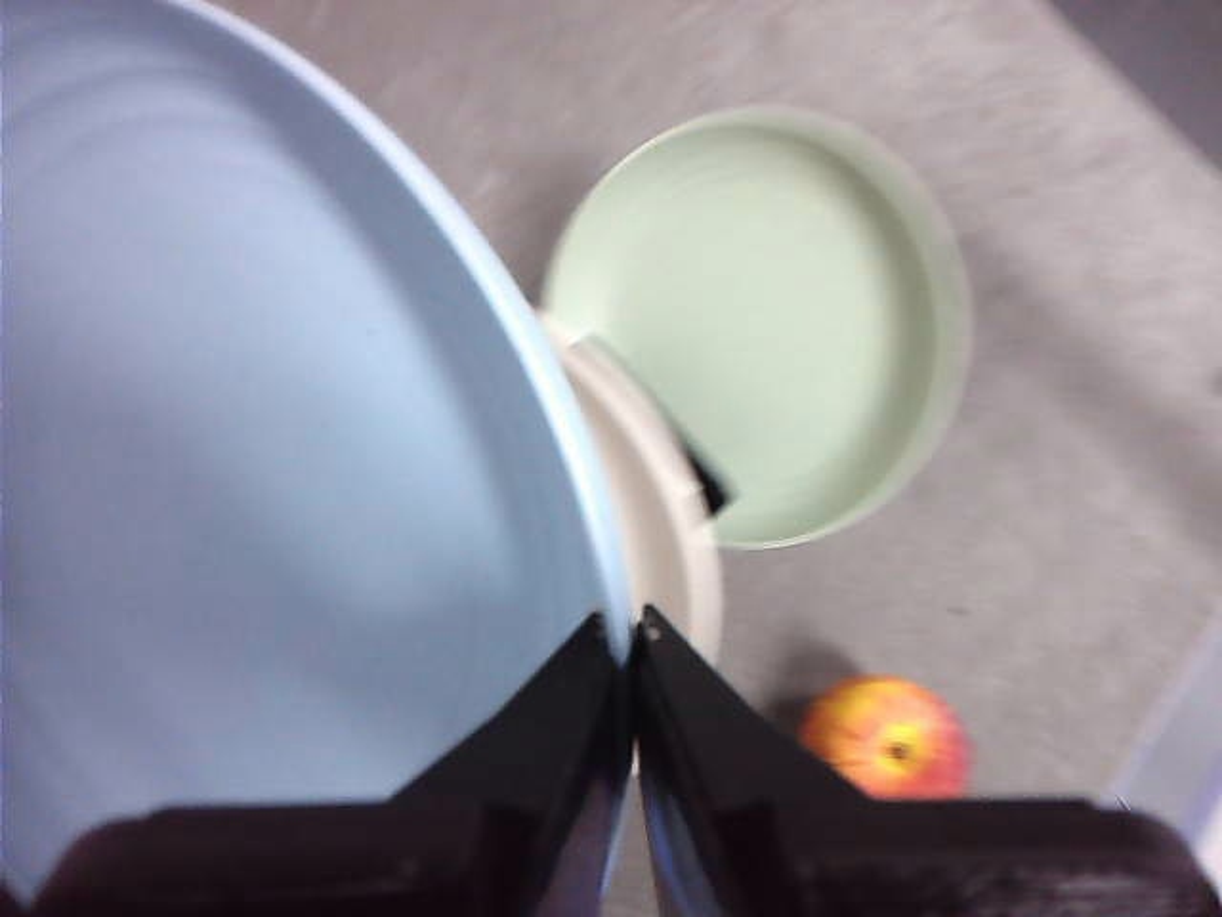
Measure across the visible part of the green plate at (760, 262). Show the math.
Actual size ≈ 19.4 cm
Opposite edges: (653, 142), (908, 478)
Size in pixels = √((908 − 653)² + (478 − 142)²) = 422 px
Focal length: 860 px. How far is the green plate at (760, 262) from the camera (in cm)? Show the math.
Distance from the camera = focal length × actual size / size in pixels = 860 × 19.4 / 422 = 39.5 cm
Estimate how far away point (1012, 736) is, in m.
0.48
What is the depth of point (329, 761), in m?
0.17
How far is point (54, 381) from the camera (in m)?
0.17
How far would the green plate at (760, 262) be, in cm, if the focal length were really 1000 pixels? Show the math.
Distance from the camera = focal length × actual size / size in pixels = 1000 × 19.4 / 422 = 46.0 cm
